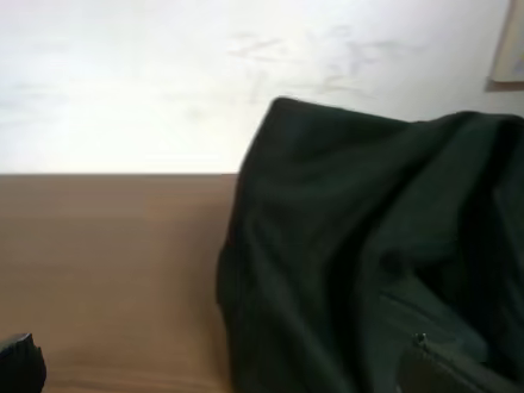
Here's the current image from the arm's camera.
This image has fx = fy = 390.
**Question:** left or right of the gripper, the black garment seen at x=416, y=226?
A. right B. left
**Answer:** A

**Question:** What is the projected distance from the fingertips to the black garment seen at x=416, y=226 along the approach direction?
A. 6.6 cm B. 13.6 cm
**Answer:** B

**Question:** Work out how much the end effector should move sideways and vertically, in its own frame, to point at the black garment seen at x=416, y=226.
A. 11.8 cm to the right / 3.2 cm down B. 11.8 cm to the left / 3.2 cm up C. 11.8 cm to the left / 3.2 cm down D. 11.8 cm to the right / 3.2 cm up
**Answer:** A

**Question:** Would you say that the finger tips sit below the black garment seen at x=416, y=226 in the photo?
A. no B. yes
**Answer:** B

